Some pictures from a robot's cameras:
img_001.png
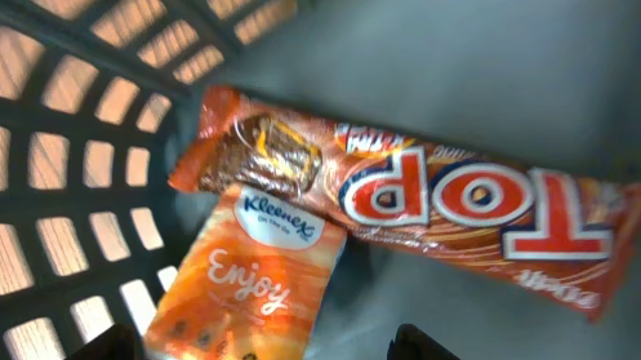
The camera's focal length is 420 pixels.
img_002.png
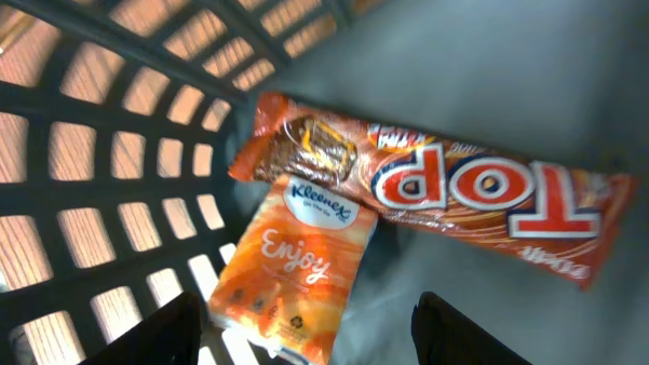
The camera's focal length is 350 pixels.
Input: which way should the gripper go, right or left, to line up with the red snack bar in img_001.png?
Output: Right
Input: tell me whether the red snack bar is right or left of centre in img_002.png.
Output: Right
